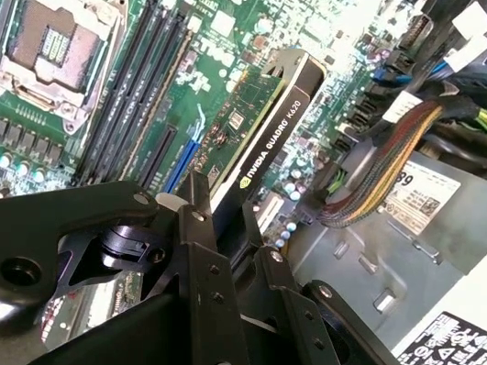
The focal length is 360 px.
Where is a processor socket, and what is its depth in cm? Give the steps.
Location: (61, 42)
Edges: (7, 31), (109, 70)
Apparent size = √((109 − 7)² + (70 − 31)²) = 109 px
Physical size ≈ 7.0 cm
Depth = focal length × physical size ÷ apparent size = 360 × 7.0 ÷ 109 = 23.1 cm
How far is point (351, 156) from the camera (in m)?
0.290
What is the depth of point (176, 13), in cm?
24.1
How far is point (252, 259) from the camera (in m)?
0.127
